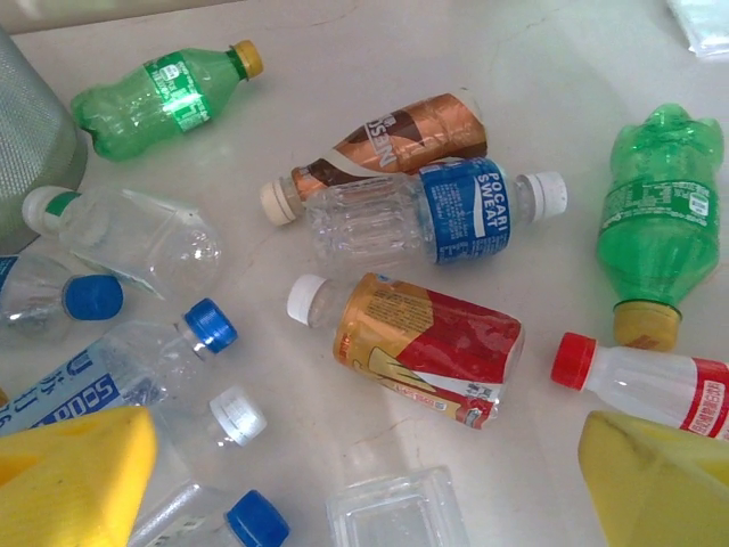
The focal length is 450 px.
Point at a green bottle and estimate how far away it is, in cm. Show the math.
Pixel: (180, 90)
Edge pixels: (90, 133), (257, 52)
Size in the image = sqrt((257 - 90)**2 + (133 - 52)**2) = 186 px
True size ~ 15.5 cm
Distance from the camera = focal length * true size / size in the image = 450 * 15.5 / 186 = 37.5 cm
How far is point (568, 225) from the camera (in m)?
0.316
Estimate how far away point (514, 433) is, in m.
0.254
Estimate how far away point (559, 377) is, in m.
0.247
